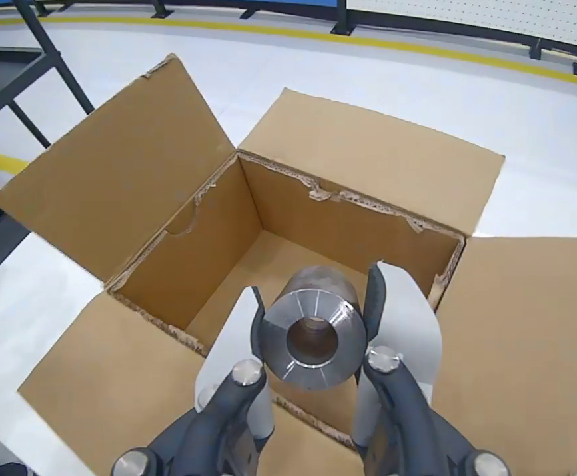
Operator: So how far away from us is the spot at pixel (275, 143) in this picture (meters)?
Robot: 0.435
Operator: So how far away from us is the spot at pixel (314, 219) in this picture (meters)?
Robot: 0.452
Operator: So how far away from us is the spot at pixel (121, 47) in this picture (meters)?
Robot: 2.357
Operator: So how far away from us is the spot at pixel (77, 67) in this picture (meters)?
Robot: 2.250
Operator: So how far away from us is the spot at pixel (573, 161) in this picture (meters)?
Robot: 1.368
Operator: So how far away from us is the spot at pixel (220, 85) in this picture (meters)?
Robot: 1.967
